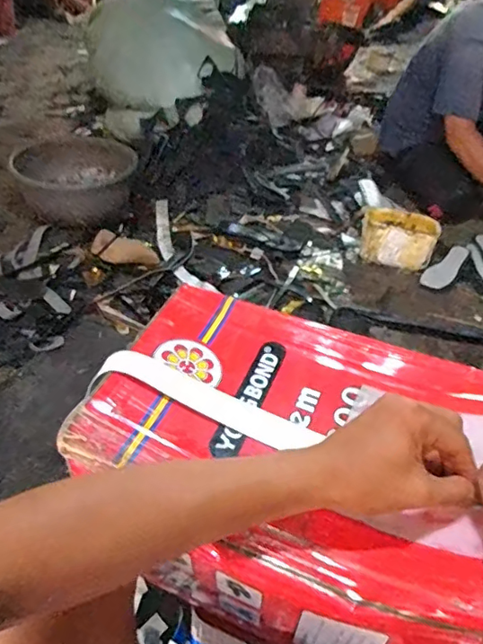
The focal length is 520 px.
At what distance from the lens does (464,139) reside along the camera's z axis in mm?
1642

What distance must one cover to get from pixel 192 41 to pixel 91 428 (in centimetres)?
171.6

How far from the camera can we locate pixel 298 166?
6.252 feet

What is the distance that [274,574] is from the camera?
1.238 feet

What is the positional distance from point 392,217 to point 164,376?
1.21m

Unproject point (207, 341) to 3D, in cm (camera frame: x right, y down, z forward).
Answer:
(-3.4, 2.0, 52.4)

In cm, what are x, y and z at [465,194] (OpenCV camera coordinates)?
(71.8, -40.8, 173.1)

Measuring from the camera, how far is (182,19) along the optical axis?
1813mm

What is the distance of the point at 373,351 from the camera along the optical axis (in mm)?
524

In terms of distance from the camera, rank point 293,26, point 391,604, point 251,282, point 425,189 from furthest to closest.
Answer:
point 293,26
point 425,189
point 251,282
point 391,604

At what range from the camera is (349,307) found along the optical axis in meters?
1.36

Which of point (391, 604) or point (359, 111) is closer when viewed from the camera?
point (391, 604)

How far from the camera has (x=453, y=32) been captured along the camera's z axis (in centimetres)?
161.7

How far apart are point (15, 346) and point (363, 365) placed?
887 millimetres

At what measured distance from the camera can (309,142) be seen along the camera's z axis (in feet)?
6.88

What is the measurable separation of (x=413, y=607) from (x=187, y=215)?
1.43m

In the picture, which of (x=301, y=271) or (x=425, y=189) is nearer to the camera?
(x=301, y=271)

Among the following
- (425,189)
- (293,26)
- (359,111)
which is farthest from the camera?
(359,111)

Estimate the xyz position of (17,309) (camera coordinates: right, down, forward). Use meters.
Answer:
(-0.526, -0.029, 1.212)

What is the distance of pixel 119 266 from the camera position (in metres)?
1.39

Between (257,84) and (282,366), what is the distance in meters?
1.89

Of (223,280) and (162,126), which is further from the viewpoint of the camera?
(162,126)

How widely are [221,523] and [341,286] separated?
1.15m
